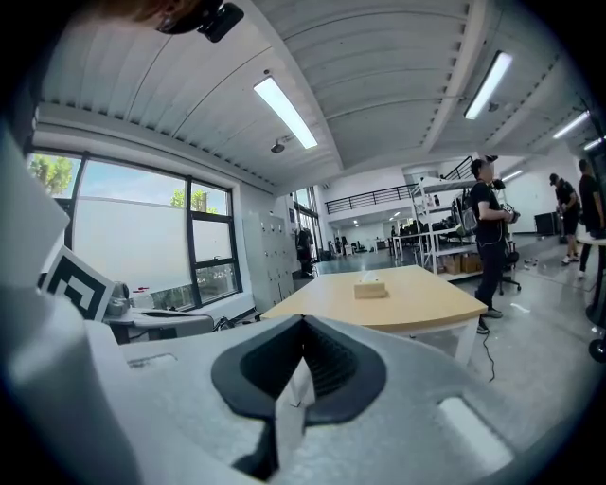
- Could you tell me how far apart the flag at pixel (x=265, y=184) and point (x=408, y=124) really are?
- I don't see a flag.
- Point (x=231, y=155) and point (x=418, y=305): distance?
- Straight line: 2.92 m.
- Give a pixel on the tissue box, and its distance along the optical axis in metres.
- (x=369, y=289), 0.66 m
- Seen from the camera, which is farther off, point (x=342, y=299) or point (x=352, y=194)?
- Point (x=352, y=194) is further.
